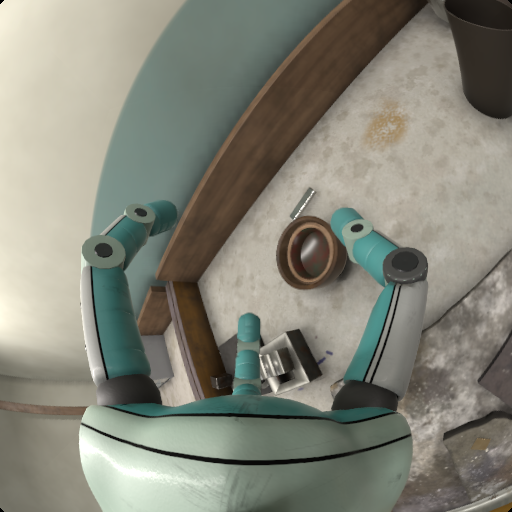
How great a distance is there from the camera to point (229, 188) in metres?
0.285

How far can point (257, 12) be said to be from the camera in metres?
0.134

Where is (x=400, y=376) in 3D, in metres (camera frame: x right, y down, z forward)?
(0.037, 0.031, 0.041)

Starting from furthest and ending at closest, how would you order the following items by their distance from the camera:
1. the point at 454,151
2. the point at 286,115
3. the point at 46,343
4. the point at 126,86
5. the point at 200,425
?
the point at 46,343 > the point at 286,115 > the point at 126,86 > the point at 454,151 > the point at 200,425

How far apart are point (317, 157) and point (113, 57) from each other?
0.273 metres

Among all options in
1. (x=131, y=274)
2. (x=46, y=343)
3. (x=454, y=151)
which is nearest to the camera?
(x=454, y=151)

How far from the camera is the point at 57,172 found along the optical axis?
186 millimetres

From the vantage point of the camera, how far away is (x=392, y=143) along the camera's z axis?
17.2 centimetres

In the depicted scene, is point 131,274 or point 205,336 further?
point 131,274

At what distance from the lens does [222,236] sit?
0.356 meters

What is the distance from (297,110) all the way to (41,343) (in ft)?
3.080

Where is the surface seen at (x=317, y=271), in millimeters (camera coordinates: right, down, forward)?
(62, 16, 214)

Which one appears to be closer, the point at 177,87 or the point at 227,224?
the point at 177,87

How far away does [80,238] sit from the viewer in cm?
27.8

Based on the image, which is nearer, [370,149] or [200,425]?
[200,425]

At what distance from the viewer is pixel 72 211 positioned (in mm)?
238

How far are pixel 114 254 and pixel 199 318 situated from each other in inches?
13.19

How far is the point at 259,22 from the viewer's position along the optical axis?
14.6cm

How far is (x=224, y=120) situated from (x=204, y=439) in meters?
0.304

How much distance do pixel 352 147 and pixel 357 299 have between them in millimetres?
167

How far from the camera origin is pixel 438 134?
0.133m

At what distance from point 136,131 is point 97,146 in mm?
55

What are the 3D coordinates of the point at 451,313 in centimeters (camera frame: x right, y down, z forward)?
(14.5, 4.3, 11.0)
